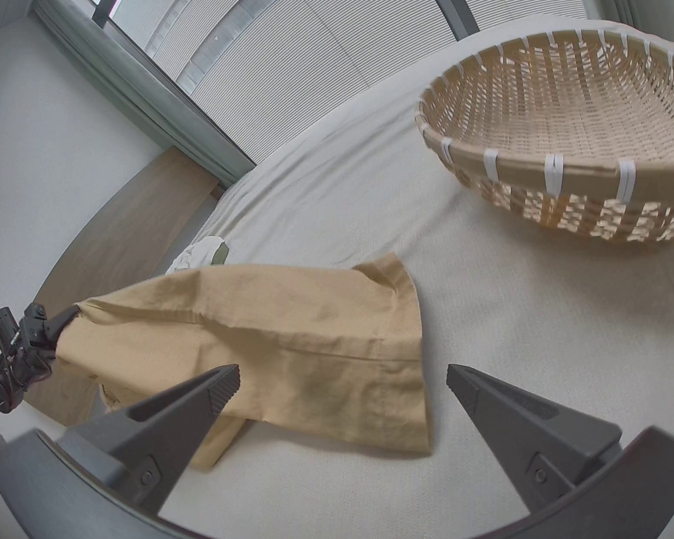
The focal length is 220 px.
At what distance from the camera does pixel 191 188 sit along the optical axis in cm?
112.8

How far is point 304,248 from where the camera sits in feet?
1.006

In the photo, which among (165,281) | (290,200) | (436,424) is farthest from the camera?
(290,200)

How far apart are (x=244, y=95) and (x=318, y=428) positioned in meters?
1.437

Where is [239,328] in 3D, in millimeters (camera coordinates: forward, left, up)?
(159, 74, -45)

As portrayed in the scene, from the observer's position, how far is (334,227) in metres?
0.287

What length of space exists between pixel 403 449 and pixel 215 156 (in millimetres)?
1501

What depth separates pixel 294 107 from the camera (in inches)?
39.96

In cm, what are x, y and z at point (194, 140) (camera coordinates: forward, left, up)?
(103.7, 82.6, 73.3)

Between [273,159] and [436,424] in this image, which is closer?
[436,424]

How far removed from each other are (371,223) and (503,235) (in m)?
0.139

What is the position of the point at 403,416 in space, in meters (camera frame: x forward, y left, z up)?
(0.112, -0.037, -0.085)

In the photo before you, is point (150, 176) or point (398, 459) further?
point (150, 176)

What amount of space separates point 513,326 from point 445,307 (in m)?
0.046

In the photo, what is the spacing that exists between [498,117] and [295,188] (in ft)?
1.319

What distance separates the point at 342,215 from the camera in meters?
0.293

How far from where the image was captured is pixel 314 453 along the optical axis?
0.141 metres

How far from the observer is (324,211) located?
0.332m

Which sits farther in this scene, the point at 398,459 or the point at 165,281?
the point at 165,281

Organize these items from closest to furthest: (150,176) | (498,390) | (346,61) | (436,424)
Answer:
1. (498,390)
2. (436,424)
3. (346,61)
4. (150,176)

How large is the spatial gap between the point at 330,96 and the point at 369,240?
1.126 metres

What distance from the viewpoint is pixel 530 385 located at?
8.5 centimetres

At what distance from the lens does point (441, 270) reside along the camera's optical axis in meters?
0.159
